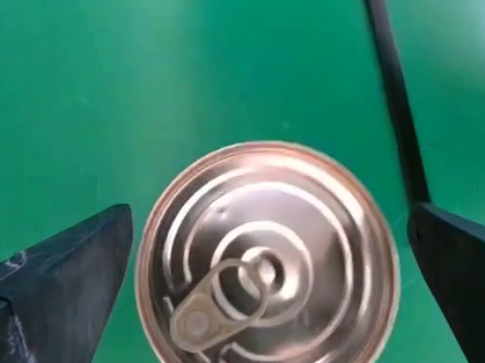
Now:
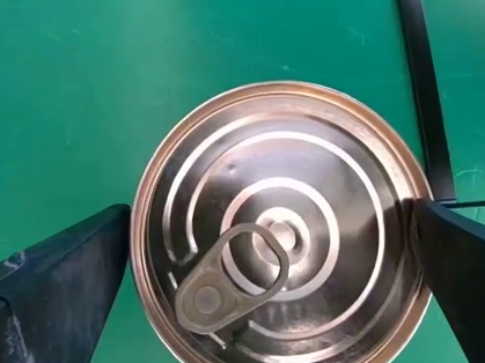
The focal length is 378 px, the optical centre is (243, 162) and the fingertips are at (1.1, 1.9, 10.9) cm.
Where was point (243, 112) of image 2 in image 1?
[234, 166]
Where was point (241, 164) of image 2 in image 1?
[230, 209]
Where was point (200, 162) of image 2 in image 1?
[196, 207]
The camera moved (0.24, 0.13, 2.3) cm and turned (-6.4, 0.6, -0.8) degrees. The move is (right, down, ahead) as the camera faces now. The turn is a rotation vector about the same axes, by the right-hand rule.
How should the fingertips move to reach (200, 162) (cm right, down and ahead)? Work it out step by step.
In image 1: (196, 207)
Lens distortion: small
Without the rotation = (196, 207) rotated by (6.4, -0.6, 0.8) degrees = (192, 164)
Shift in x = 192 - 200 = -8 px, too small to triangulate
Depth ≈ 10.8 cm
Right of the camera = (x - centre x) * depth / focal length = (200 - 243) * 10.8 / 378 = -1.2 cm
Down from the camera = (y - centre y) * depth / focal length = (162 - 162) * 10.8 / 378 = 0.0 cm
From the fingertips = (right, down, depth) - fingertips = (-1.2, 0.0, 10.8) - (1.1, 1.9, 10.9) = (-2.3, -1.9, -0.1) cm
Would closing now pinch that exact spot? maybe
